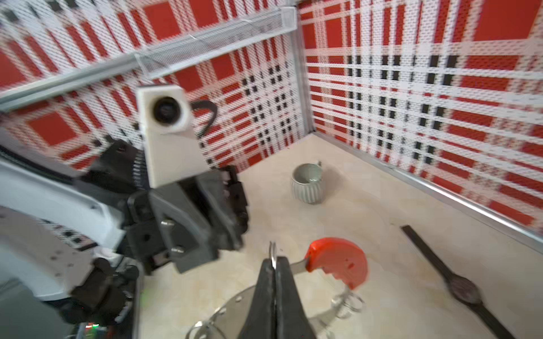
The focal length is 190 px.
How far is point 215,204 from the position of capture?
0.14m

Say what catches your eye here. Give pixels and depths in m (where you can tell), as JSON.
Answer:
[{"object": "wristwatch", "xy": [464, 290], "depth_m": 0.313}, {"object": "silver ring", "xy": [272, 251]}, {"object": "curved red bar", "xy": [338, 261]}]

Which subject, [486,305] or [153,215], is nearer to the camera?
[153,215]

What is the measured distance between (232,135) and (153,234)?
1.986 ft

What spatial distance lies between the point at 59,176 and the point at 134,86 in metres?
0.42

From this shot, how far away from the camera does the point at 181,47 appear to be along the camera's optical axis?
523 millimetres

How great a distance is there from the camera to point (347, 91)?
632 mm

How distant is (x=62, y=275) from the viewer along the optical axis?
300 millimetres

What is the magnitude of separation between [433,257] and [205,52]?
0.72 metres

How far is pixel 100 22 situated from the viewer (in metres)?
0.46

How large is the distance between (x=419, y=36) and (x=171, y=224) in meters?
0.55

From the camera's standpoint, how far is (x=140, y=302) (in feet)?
1.45

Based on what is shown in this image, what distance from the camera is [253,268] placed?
0.44 meters

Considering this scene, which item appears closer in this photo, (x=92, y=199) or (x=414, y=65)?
(x=92, y=199)

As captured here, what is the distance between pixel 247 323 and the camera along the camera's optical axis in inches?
2.30

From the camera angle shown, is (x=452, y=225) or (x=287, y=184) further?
(x=287, y=184)

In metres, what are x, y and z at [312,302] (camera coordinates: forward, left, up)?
(0.359, -0.072, -0.243)

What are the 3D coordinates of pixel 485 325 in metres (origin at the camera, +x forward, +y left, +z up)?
(0.283, -0.316, -0.225)
